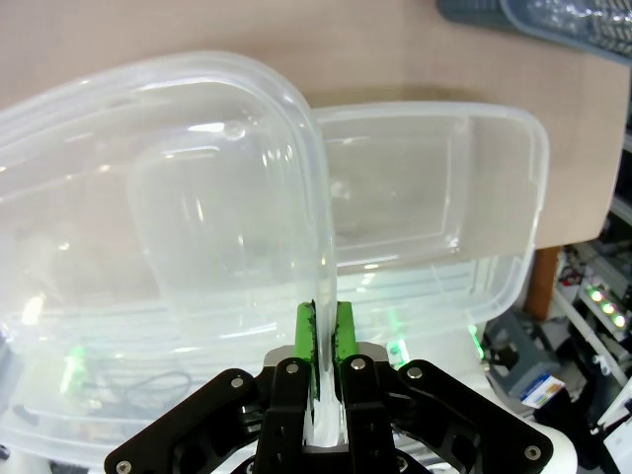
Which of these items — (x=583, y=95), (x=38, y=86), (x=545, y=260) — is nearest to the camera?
(x=38, y=86)

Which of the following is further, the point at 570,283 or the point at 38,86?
the point at 570,283

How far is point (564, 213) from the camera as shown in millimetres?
388

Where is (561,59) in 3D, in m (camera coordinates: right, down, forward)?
(0.266, -0.200, 0.286)

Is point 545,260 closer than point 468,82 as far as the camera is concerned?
No

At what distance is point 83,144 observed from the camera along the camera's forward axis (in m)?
0.267

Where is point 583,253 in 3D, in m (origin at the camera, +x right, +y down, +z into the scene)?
(1.228, 0.043, 1.328)

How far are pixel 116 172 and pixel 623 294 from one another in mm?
1596

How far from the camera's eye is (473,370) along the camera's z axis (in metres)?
0.527

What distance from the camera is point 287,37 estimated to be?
26.8cm

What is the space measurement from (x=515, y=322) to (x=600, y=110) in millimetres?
1516

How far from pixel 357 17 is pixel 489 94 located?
0.150 m

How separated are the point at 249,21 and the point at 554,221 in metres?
0.420

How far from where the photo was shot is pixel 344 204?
354mm

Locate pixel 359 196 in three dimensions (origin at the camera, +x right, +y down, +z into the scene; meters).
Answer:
(0.043, -0.047, 0.351)

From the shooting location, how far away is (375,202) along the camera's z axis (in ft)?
1.167

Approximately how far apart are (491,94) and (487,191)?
0.105 metres

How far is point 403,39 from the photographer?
0.276 m

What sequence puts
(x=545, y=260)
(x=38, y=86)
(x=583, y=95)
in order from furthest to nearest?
(x=545, y=260), (x=583, y=95), (x=38, y=86)

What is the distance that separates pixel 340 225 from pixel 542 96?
0.266 m

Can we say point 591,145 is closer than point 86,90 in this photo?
No

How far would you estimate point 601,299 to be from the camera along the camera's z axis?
1.520 metres

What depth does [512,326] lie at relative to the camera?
1.576 m
